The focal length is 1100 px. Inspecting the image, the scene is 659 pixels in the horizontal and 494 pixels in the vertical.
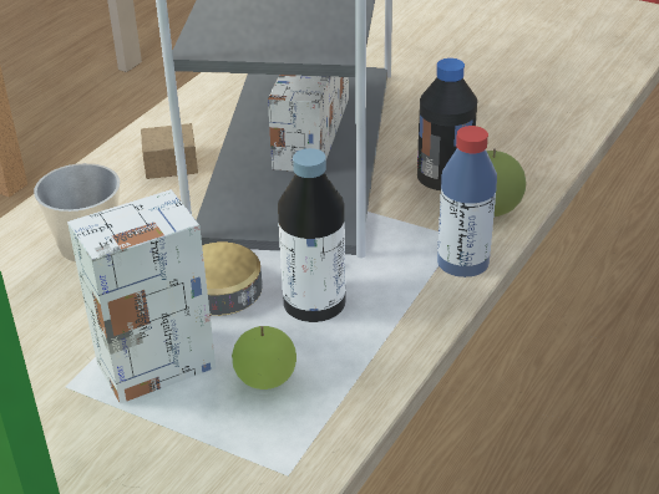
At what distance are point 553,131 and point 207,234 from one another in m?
0.465

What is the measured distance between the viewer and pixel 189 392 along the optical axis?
101.8 centimetres

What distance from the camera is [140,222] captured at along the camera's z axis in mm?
946

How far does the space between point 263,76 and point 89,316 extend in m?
0.566

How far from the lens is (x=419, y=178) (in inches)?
50.78

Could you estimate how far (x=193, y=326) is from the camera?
1.001 meters

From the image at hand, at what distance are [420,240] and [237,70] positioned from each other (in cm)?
28.3

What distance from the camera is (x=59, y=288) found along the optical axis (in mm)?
1146

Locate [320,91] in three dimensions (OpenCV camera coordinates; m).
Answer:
(-0.010, -0.175, 1.246)

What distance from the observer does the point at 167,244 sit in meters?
0.936

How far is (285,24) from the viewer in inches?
43.95

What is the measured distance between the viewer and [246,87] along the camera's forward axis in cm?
145.0

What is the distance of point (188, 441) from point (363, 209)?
1.027 feet

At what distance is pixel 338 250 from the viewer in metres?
1.056

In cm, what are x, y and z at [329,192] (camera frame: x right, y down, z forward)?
(0.0, -5.1, 102.6)

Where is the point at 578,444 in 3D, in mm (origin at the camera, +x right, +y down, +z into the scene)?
(447, 355, 1977)
